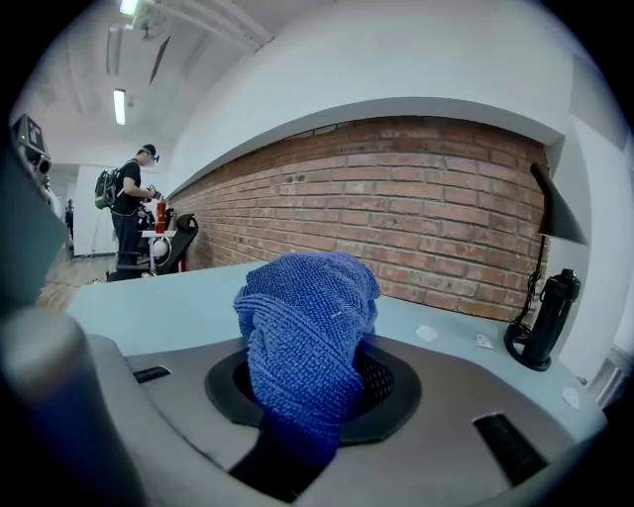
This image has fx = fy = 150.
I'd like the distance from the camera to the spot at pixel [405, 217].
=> 45.5 centimeters
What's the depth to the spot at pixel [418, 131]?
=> 39.0 centimeters
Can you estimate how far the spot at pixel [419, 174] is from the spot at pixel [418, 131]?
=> 17.8 centimeters
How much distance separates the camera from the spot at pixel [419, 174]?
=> 41.6 centimeters
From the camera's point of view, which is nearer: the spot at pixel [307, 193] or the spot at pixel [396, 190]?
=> the spot at pixel [396, 190]
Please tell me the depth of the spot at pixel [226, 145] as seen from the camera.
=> 80.5 centimeters
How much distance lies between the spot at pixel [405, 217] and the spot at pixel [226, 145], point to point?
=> 116.6 centimeters
